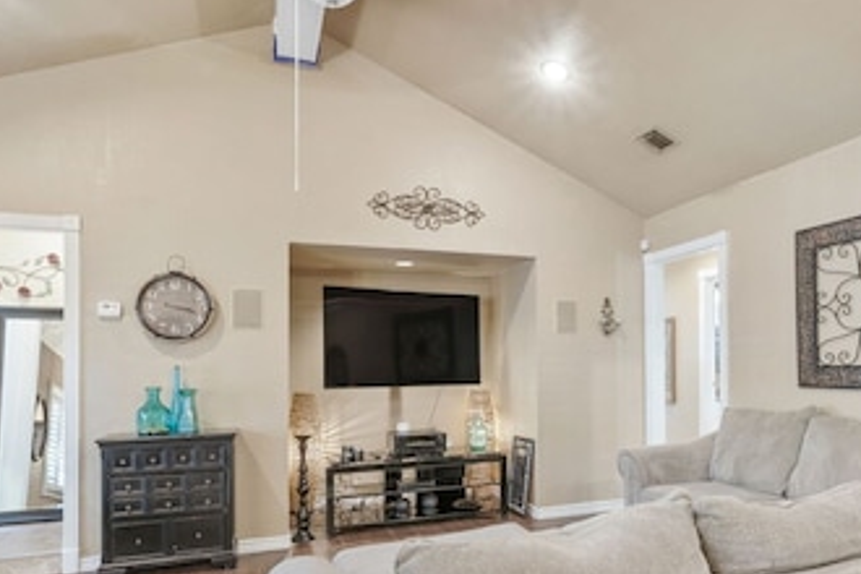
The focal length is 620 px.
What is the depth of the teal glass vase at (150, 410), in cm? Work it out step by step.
Edges: (152, 385), (152, 435)
Actual span ≈ 31.2 cm
Span in pixels = 435 - 385 = 50 px
Depth = focal length · actual span / span in pixels = 620 · 31.2 / 50 = 386.9 cm
